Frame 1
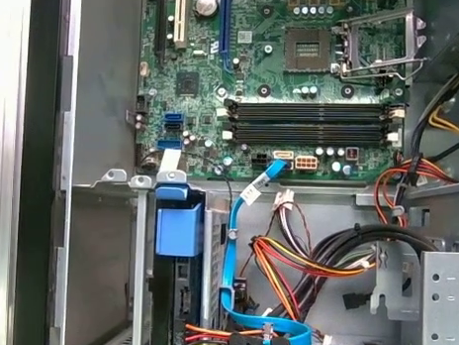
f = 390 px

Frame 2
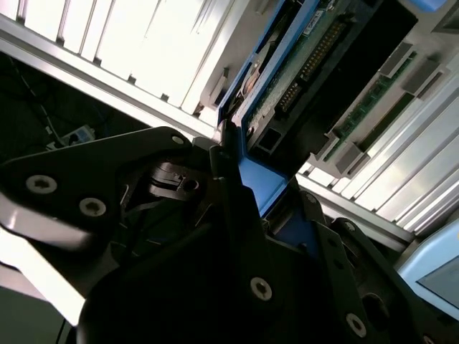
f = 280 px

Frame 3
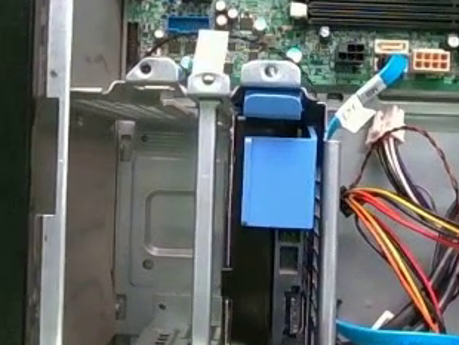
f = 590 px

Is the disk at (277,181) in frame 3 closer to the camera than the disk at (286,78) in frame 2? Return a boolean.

False

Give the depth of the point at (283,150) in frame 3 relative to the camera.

168 millimetres

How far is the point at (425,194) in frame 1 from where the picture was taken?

273 millimetres

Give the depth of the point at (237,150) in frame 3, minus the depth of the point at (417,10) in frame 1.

-178 millimetres

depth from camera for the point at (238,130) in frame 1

357 millimetres

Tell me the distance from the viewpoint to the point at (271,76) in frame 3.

167 millimetres

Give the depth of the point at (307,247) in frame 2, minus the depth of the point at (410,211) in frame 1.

-236 millimetres

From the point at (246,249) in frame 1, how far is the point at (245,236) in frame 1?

12 millimetres

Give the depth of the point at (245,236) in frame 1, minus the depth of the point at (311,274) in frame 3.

182 millimetres

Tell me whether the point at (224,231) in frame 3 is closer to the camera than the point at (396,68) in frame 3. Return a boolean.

True

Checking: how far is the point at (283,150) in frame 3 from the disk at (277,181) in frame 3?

9 millimetres

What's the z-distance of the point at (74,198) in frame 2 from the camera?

67 millimetres

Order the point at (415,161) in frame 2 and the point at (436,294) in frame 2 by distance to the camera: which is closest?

The point at (415,161) in frame 2

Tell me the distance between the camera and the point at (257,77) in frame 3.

166 millimetres

